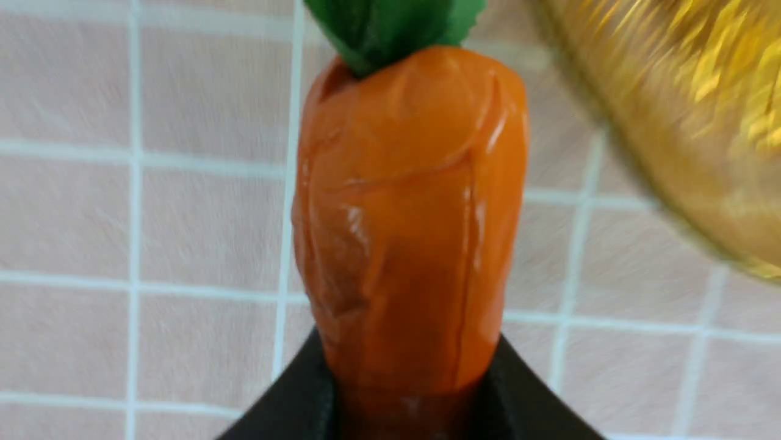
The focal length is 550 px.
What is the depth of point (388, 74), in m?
0.076
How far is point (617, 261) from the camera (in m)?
0.163
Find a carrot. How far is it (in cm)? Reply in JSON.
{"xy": [413, 141], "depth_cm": 7.1}
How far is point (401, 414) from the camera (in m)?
0.084
